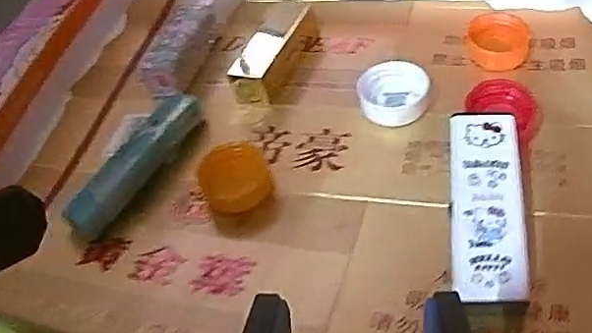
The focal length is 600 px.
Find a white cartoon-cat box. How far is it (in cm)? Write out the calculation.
Position in the image: (487, 207)
Endpoints: (450, 222), (528, 221)
Span in pixels = sqrt((528 - 450)**2 + (222 - 221)**2) = 78 px
Actual span ~ 2.7 cm
Distance = focal length * actual span / span in pixels = 600 * 2.7 / 78 = 20.8 cm
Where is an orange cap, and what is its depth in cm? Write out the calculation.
Position in the image: (234, 178)
Endpoints: (203, 193), (266, 162)
Span in pixels = sqrt((266 - 203)**2 + (193 - 162)**2) = 70 px
Actual span ~ 2.9 cm
Distance = focal length * actual span / span in pixels = 600 * 2.9 / 70 = 24.9 cm
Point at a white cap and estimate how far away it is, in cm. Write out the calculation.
Position in the image: (394, 93)
Endpoints: (357, 94), (430, 94)
Span in pixels = 430 - 357 = 73 px
Actual span ~ 3.1 cm
Distance = focal length * actual span / span in pixels = 600 * 3.1 / 73 = 25.5 cm
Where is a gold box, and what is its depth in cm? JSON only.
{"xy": [274, 53], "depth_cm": 27.7}
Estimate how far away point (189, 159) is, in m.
0.265
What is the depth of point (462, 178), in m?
0.214
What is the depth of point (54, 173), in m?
0.272
